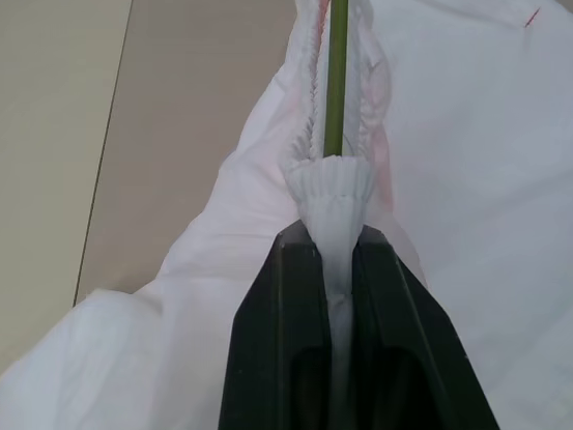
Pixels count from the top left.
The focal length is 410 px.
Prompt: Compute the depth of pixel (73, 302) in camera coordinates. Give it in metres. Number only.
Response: 0.282

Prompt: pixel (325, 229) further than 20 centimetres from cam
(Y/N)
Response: N

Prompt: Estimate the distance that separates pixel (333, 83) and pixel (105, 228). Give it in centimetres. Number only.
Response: 25.5

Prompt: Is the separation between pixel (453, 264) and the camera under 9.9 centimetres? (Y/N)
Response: N

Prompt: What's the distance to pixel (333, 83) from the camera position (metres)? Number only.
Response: 0.089

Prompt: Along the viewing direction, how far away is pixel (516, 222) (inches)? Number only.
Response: 9.0

